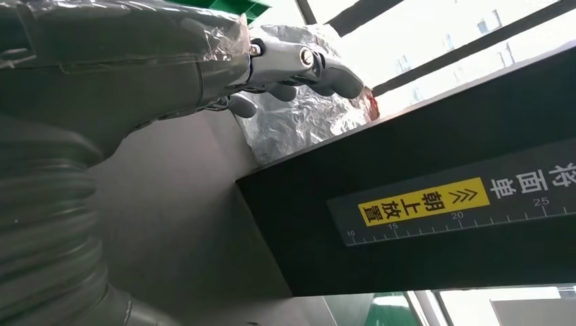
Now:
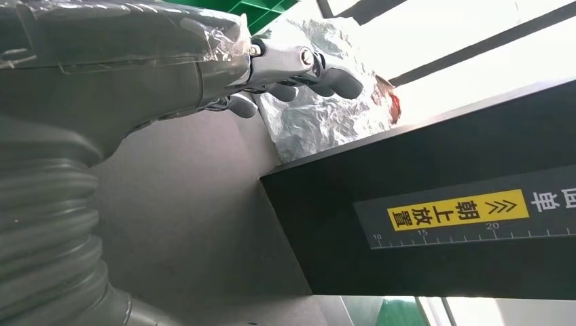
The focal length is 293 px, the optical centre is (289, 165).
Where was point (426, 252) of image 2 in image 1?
[398, 246]
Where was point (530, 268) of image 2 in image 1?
[495, 255]
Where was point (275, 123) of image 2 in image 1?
[251, 127]
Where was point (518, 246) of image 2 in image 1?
[482, 233]
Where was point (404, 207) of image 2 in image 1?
[374, 202]
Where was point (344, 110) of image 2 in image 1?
[320, 112]
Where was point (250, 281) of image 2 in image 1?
[225, 284]
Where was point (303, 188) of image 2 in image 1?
[277, 189]
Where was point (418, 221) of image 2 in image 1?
[387, 215]
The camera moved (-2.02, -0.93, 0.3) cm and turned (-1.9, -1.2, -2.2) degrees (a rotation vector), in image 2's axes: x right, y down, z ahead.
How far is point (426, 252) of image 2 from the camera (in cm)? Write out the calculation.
Same point in image 1: (398, 246)
Lens distortion: small
Corrected for the turn = (398, 246) rotated by (1.9, 1.2, 2.2) degrees = (401, 240)
Parallax in x = 401 − 426 = -25 px
Pixels from centre = 401 − 289 = 112 px
Depth = (focal length × move right − pixels from centre × move ahead) / parallax = (293 × (-2.02) − 112 × 0.3) / (-25) = (-591.86 − 33.6) / (-25) = -625.46 / (-25) = 25.0 cm
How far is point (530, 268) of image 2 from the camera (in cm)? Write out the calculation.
Same point in image 1: (495, 255)
Lens distortion: small
Corrected for the turn = (495, 255) rotated by (1.9, 1.2, 2.2) degrees = (499, 254)
Parallax in x = 499 − 530 = -31 px
Pixels from centre = 499 − 289 = 210 px
Depth = (focal length × move right − pixels from centre × move ahead) / parallax = (293 × (-2.02) − 210 × 0.3) / (-31) = (-591.86 − 63) / (-31) = -654.86 / (-31) = 21.1 cm
